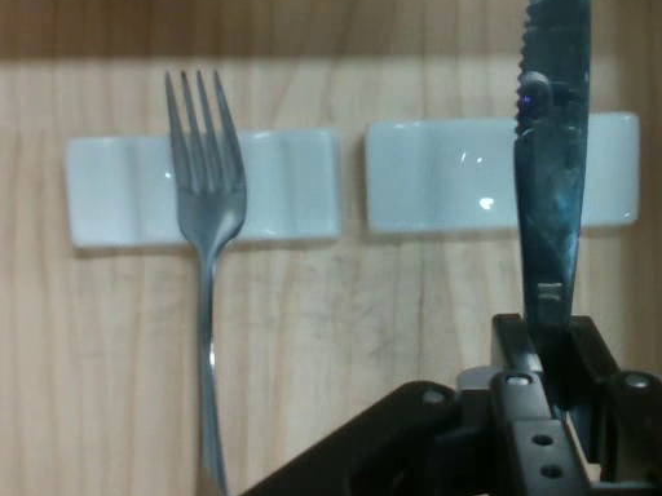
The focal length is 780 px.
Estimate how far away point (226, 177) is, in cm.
30.7
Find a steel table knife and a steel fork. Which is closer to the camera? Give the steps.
Steel table knife: at (555, 156), depth ≈ 17.2 cm
Steel fork: at (208, 234), depth ≈ 30.6 cm
Depths: 17.2 < 30.6
Closer to the camera: steel table knife
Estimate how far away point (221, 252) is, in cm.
32.4
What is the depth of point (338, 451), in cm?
11.6
